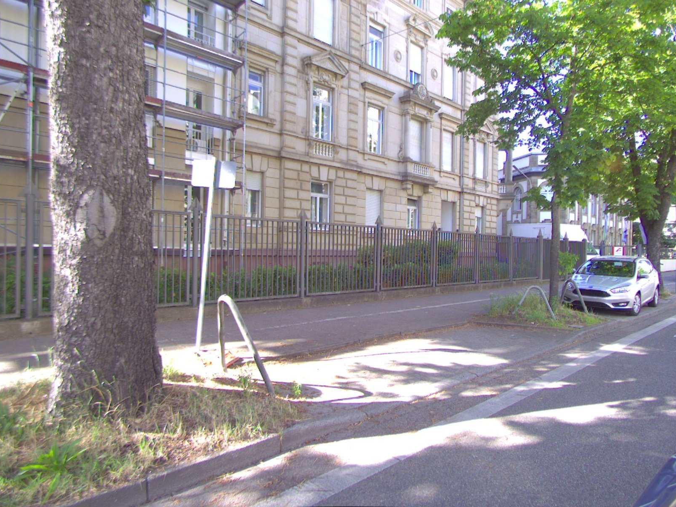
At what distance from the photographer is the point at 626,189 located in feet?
52.7

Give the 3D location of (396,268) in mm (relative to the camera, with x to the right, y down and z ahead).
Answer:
(1780, 428, 12685)

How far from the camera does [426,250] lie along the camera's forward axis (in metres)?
14.7

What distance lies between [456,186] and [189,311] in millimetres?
18928

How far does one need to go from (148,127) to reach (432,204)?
20.4 metres

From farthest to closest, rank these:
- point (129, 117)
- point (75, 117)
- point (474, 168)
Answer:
point (474, 168) > point (129, 117) > point (75, 117)

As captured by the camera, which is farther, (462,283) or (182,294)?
(462,283)

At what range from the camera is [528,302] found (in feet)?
31.8

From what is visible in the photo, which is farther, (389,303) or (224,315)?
(389,303)

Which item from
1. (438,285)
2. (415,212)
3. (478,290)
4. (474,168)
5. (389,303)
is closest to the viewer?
(389,303)

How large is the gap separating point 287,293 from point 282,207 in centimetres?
720

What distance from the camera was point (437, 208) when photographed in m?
22.8

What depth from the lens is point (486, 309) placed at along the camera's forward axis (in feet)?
32.5

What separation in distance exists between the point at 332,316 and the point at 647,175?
45.2 ft

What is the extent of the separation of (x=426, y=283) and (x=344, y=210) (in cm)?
638

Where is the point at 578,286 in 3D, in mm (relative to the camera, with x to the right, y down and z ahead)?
(6413, 848, 11039)

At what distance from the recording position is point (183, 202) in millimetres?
13799

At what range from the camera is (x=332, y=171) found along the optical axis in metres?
17.7

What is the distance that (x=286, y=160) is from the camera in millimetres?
16182

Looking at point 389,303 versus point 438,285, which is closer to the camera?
point 389,303

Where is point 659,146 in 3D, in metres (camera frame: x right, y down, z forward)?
(11.71, -3.73, 14.93)

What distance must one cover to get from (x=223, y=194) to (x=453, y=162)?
14458 mm

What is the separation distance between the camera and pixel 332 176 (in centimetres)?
1764
